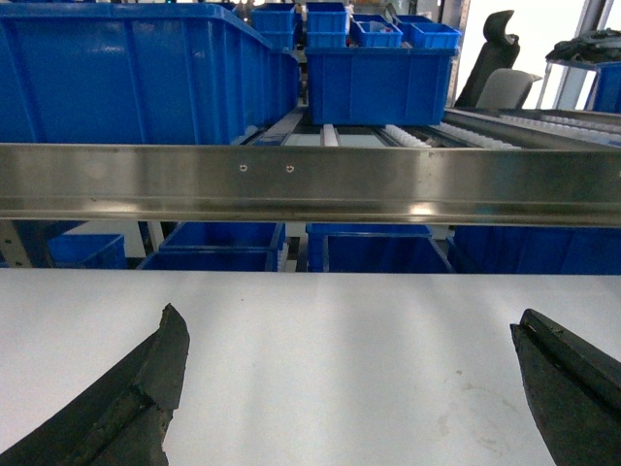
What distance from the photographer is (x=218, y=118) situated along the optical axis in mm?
492

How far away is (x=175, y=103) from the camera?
46.7 cm

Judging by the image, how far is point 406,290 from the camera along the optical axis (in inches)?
21.17

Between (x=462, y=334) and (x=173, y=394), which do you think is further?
(x=462, y=334)

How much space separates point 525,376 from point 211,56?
1.524 ft

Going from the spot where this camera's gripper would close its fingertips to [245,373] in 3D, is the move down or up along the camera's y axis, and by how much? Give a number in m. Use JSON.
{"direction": "down", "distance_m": 0.117}

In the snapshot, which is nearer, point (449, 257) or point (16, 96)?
point (16, 96)

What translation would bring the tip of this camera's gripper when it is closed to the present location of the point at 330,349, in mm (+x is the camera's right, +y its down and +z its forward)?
(4, 101, 342)

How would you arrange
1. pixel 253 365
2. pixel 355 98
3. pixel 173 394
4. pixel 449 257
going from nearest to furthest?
pixel 173 394
pixel 253 365
pixel 355 98
pixel 449 257

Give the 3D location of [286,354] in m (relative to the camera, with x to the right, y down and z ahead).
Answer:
(-0.036, 0.127, 0.434)

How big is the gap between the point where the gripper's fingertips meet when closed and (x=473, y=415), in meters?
0.34

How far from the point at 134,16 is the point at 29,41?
0.13 metres

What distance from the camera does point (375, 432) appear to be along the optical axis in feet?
1.16

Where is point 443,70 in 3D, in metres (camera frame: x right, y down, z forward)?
(0.287, -0.392, 0.897)

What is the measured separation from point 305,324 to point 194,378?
0.14m

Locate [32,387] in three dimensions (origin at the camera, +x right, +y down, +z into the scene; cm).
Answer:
(-29.2, 15.1, 39.6)

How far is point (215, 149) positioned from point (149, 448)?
420 mm

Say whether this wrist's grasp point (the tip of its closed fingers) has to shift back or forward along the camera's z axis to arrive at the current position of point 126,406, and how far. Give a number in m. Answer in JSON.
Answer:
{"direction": "back", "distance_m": 0.023}

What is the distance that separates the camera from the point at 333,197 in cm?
50.7

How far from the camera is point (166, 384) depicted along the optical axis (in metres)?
0.09

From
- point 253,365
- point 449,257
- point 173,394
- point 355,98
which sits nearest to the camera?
point 173,394

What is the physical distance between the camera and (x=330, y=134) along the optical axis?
0.79m

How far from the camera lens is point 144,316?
19.11 inches

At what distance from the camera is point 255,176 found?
1.593 ft

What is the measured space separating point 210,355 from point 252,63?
475 mm

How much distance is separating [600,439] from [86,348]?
49.4cm

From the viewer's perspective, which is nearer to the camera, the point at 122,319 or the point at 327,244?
the point at 122,319
